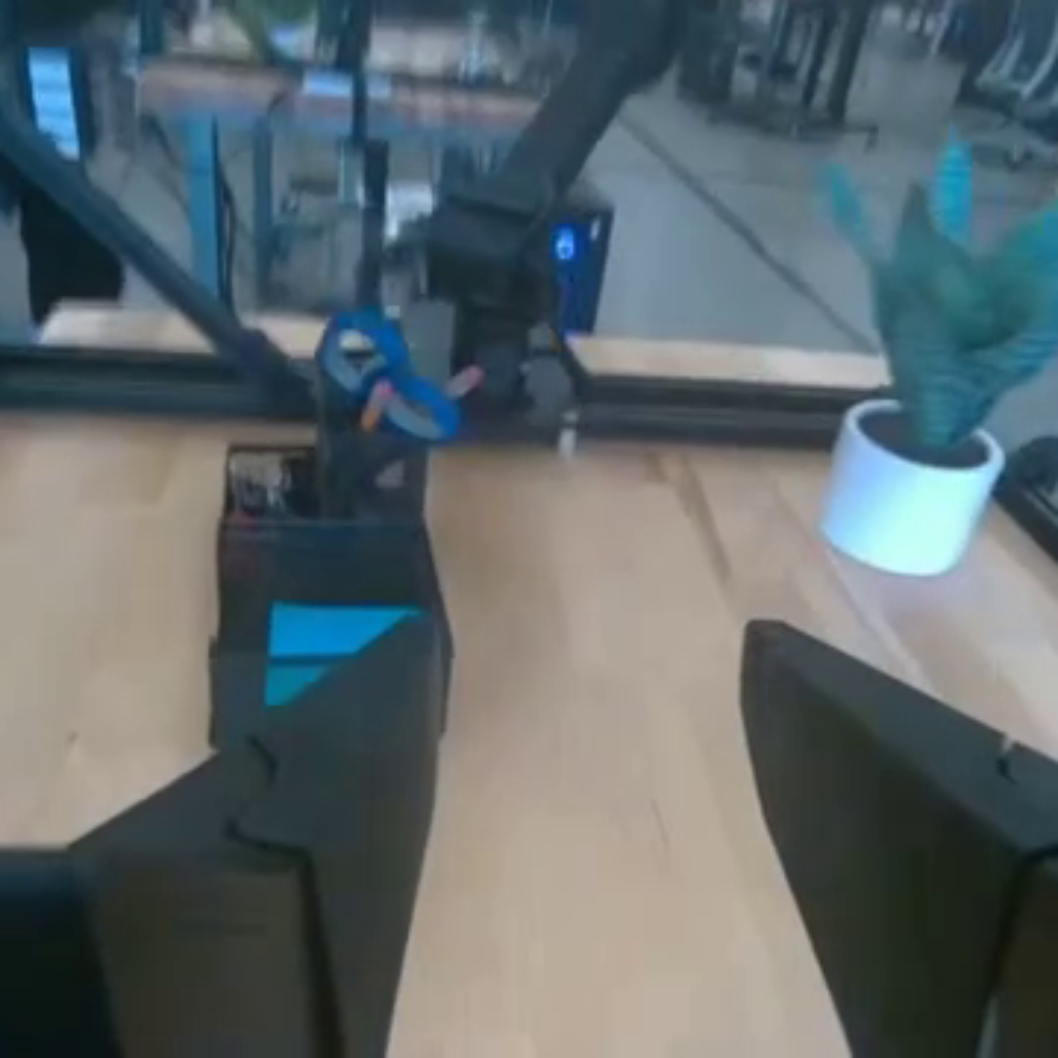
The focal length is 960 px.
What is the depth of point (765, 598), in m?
0.557
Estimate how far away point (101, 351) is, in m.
0.684
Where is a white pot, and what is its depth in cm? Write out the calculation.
Position in the image: (903, 509)
Edges: (831, 467), (980, 515)
Size in pixels = sqrt((980 - 831)^2 + (515 - 467)^2) = 157 px
Real size: about 9.0 cm
Distance from the camera = focal length * real size / size in pixels = 960 * 9.0 / 157 = 55.0 cm
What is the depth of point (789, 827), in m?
0.093
